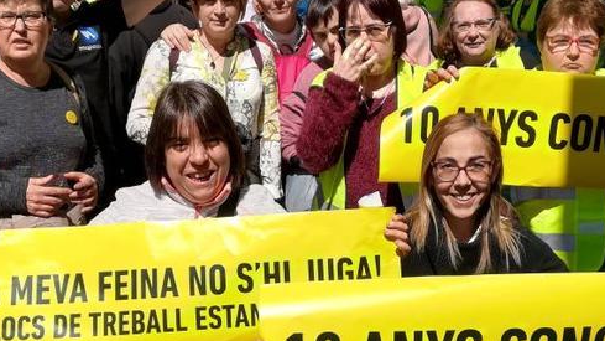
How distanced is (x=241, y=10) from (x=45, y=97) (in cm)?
95

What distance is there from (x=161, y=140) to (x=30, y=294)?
0.59 metres

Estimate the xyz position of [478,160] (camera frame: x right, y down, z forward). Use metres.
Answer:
(0.53, -0.03, 2.68)

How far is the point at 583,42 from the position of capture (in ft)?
11.1

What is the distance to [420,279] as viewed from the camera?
2.39m

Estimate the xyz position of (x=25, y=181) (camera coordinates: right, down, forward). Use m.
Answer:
(-0.95, 0.04, 3.07)

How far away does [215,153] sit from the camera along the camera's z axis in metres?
2.65

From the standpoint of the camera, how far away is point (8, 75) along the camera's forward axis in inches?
124

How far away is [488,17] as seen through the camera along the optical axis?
11.8 ft

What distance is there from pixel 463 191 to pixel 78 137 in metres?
1.41

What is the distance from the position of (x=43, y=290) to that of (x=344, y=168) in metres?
1.18

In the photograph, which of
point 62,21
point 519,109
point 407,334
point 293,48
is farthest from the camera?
point 293,48

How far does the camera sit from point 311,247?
267cm

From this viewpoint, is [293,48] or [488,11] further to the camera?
[293,48]

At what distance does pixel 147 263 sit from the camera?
264cm

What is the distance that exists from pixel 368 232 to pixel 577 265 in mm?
992

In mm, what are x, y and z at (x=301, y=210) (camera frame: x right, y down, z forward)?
(-5, 161, 3631)

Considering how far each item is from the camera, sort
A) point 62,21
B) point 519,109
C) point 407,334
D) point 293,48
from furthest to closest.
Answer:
point 293,48
point 62,21
point 519,109
point 407,334

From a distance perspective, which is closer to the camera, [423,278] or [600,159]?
[423,278]

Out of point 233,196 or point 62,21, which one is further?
point 62,21

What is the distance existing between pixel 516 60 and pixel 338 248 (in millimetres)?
1455

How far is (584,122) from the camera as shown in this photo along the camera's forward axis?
3249mm

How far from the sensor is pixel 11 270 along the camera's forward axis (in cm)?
264
